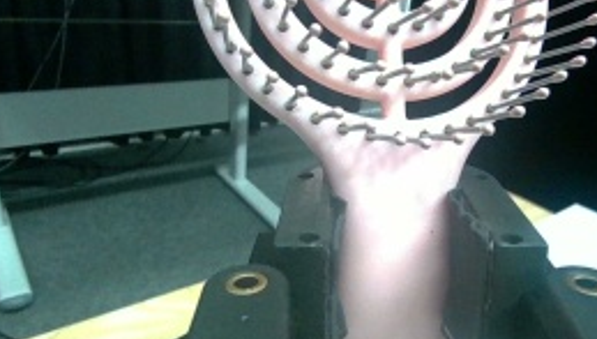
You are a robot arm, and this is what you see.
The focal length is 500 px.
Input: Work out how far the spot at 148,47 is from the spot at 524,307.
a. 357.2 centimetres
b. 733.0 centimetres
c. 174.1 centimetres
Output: c.
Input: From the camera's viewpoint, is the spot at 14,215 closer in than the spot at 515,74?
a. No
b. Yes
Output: a.
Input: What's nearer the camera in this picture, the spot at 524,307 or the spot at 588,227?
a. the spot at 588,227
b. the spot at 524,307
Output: b.
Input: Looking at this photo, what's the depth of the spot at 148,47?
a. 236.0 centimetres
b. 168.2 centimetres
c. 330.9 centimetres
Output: b.
